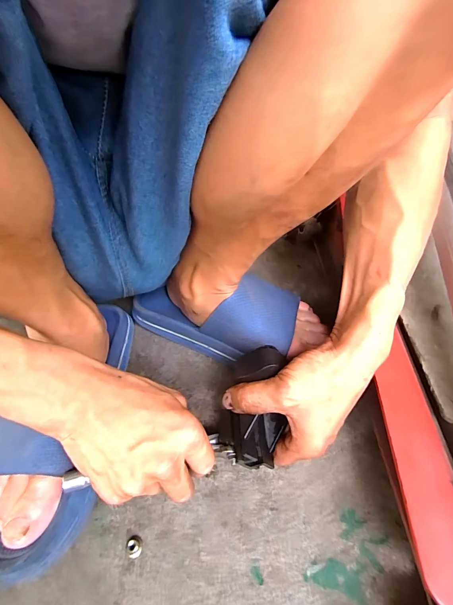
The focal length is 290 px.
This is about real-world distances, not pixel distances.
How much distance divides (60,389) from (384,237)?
28.2 centimetres

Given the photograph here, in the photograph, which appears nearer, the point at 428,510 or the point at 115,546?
the point at 428,510

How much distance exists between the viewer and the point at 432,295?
33.4 centimetres

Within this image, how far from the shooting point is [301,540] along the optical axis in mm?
246

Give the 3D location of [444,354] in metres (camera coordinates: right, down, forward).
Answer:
(0.211, 0.051, 0.286)

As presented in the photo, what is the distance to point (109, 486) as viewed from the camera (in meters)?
0.206

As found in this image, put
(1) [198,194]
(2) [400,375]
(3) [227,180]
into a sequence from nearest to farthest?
(3) [227,180] < (1) [198,194] < (2) [400,375]

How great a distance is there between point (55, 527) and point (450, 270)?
418mm

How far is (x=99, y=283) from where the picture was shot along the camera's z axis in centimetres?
32.2

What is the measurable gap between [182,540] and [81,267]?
0.261 meters

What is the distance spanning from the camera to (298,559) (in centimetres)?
23.7

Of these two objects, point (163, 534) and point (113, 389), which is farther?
point (163, 534)

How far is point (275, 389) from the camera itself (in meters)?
0.236

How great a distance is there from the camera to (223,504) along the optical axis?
0.266 m

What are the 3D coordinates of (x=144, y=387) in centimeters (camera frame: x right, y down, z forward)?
(-6.6, 6.8, 23.6)

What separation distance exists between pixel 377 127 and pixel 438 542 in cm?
26.0

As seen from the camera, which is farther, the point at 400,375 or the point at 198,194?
the point at 400,375

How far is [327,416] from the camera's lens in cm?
23.4

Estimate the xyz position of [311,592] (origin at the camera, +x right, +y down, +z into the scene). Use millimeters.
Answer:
(65, 221, 224)

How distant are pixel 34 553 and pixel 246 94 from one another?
0.324 metres

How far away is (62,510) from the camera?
23.4cm

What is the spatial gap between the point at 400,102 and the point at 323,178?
0.049 m

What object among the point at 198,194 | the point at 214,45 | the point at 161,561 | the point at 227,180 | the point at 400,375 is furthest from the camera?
the point at 400,375
